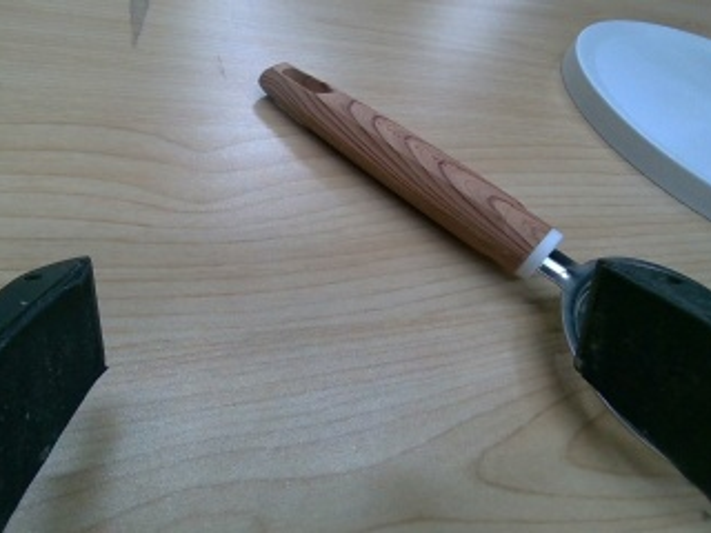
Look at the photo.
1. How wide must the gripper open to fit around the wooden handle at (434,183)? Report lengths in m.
0.019 m
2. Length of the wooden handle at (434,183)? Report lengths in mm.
119 mm
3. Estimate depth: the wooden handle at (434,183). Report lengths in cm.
15.6 cm
